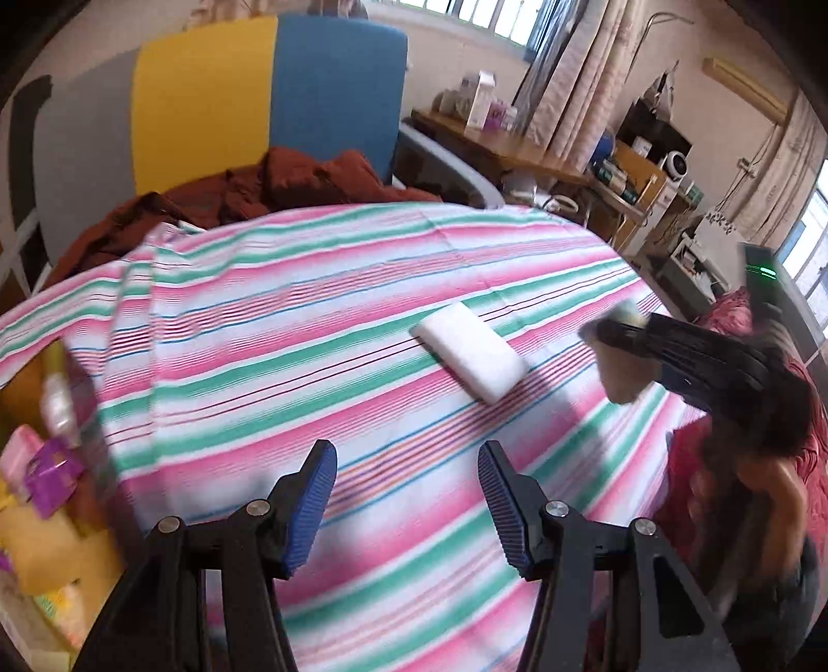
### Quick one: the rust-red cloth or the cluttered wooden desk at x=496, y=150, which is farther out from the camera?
the cluttered wooden desk

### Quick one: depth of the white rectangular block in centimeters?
26.2cm

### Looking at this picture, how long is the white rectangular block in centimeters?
9.6cm

